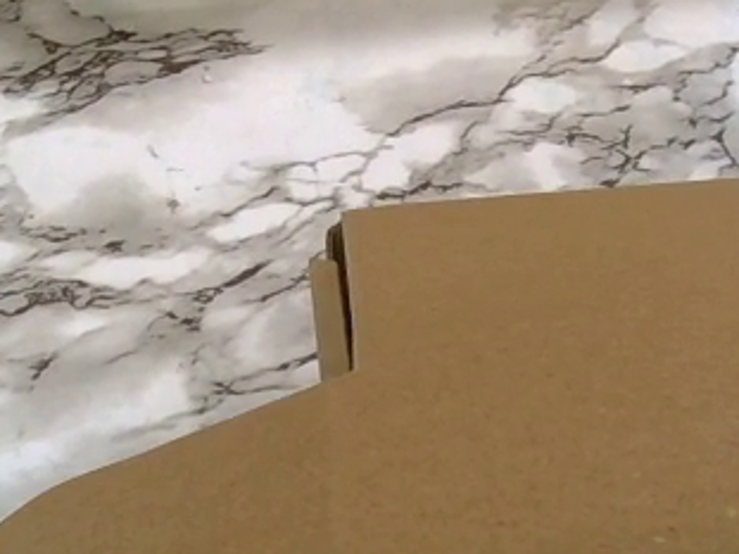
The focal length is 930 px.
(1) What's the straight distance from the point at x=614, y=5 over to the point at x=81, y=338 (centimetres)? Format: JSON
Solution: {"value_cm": 19.6}
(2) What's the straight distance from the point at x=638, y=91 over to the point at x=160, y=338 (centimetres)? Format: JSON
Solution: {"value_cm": 16.0}
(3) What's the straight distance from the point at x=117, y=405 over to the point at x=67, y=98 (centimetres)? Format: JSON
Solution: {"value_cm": 9.3}
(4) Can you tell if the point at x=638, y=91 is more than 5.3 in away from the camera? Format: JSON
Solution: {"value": true}
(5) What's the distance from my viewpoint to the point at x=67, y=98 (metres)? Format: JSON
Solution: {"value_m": 0.259}
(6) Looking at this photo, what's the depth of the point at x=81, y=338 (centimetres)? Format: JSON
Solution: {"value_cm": 22.0}
